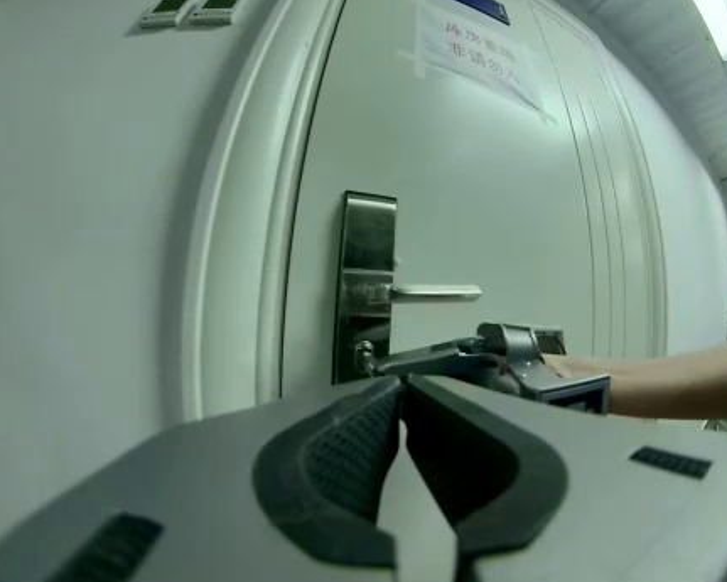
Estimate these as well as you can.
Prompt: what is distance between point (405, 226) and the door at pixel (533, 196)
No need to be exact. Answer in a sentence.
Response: From point (405, 226) to the door at pixel (533, 196) it is 0.26 m.

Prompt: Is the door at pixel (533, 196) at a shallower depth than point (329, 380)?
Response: No

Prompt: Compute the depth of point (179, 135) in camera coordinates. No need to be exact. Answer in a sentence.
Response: As far as I can tell, point (179, 135) is 0.26 m from the camera.

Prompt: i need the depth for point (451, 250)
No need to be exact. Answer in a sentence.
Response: From where the picture was taken, point (451, 250) is about 0.33 m away.

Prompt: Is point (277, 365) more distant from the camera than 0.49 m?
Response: No

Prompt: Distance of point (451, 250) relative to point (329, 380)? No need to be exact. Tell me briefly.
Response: The distance separating point (329, 380) and point (451, 250) is roughly 0.23 m.

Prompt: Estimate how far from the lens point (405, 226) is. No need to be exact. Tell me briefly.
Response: The range from the camera to point (405, 226) is 0.32 m.

